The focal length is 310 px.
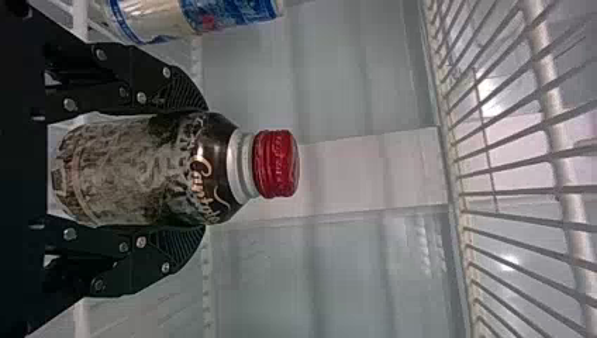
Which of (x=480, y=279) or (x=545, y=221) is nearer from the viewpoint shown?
(x=545, y=221)

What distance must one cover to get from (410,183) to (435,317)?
5.65 inches

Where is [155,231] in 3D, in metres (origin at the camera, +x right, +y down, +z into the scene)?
(-0.061, 0.026, 0.125)

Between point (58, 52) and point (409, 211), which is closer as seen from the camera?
point (58, 52)

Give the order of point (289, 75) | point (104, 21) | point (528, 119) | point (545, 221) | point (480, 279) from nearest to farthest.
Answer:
point (545, 221) → point (104, 21) → point (480, 279) → point (528, 119) → point (289, 75)

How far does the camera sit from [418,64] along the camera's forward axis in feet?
1.14

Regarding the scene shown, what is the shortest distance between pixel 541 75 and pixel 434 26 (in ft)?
0.65

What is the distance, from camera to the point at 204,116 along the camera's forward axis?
144mm

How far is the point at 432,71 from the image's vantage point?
33.5 centimetres

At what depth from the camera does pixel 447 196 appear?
315mm

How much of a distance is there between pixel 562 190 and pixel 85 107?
20.6 centimetres

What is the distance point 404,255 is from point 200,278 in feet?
0.75

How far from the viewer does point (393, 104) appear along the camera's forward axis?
0.35 meters

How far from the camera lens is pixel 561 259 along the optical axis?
15.5 centimetres

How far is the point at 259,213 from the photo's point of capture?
0.36m

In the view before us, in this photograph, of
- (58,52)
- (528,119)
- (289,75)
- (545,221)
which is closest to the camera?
(58,52)

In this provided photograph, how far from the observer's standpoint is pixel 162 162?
133mm

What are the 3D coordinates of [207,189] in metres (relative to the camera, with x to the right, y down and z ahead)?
(-0.041, 0.009, 0.131)

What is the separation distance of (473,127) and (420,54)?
130mm

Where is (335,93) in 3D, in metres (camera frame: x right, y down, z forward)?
(0.038, -0.087, 0.362)

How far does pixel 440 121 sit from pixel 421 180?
0.218 feet

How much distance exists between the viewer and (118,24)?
9.37 inches

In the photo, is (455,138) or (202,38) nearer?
(455,138)
